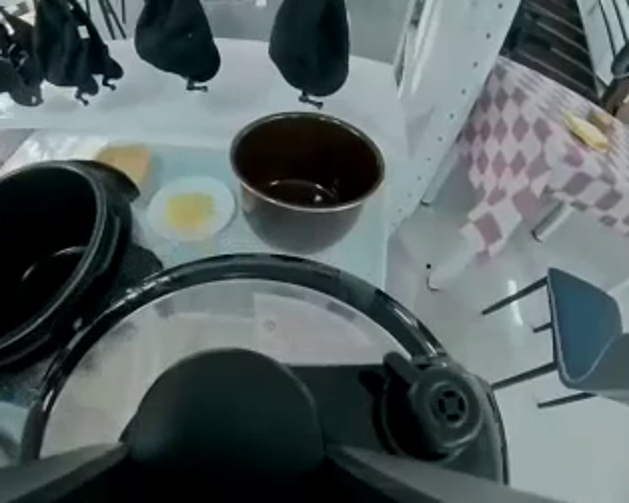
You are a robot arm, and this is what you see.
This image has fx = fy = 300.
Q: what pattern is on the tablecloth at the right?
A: It has a pink and white checkered pattern.
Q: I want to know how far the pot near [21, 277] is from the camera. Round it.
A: 11 inches
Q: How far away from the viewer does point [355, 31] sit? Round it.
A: 100 inches
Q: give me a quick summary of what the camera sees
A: A gripper holds a round lid with a clear-looking middle and dark rim over a white table with a brown inner pot, a black cooker-like base and a small plate, with a checkered tablecloth and a blue chair off to the right.
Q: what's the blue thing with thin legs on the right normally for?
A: sitting on
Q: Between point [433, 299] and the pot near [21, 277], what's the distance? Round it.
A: 54 inches
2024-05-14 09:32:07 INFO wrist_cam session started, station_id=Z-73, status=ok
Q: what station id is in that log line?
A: The station id is Z-73.
